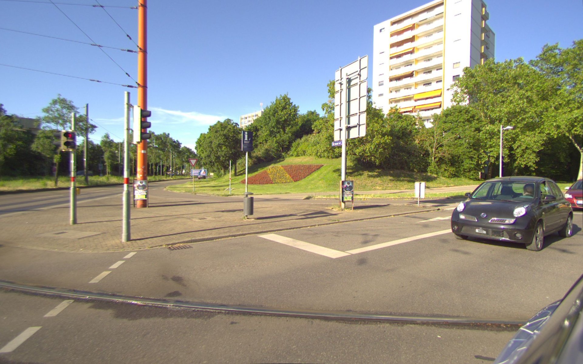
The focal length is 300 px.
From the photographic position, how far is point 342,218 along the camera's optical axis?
34.2ft

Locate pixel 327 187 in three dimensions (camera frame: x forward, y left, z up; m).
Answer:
(31.45, -4.17, -0.84)

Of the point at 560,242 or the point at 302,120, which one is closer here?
the point at 560,242

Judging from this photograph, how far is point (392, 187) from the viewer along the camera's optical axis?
30.8 metres

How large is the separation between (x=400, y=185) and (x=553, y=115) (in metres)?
24.5

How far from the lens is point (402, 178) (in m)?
35.3

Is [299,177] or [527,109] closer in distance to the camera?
[299,177]

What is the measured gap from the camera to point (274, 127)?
48.0 metres

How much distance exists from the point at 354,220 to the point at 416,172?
100 feet

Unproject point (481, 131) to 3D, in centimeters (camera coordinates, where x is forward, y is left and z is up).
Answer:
(4378, -2816, 663)

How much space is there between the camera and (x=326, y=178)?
1351 inches

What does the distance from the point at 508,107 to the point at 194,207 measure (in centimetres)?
4498

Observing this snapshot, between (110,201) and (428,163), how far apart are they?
36.7 metres

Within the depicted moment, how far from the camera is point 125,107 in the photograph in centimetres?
713

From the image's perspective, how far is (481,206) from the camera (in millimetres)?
6707

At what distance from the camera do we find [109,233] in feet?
26.8

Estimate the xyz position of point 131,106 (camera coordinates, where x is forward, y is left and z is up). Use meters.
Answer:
(7.26, 3.75, 1.68)

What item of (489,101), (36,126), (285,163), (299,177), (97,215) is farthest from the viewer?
(489,101)

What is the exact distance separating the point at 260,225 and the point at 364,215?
13.9 ft

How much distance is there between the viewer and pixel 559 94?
137 ft

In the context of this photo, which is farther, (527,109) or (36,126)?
(527,109)

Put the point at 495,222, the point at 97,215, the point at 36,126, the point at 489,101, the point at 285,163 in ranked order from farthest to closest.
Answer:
the point at 489,101 > the point at 285,163 > the point at 36,126 > the point at 97,215 > the point at 495,222

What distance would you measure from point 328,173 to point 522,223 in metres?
30.1
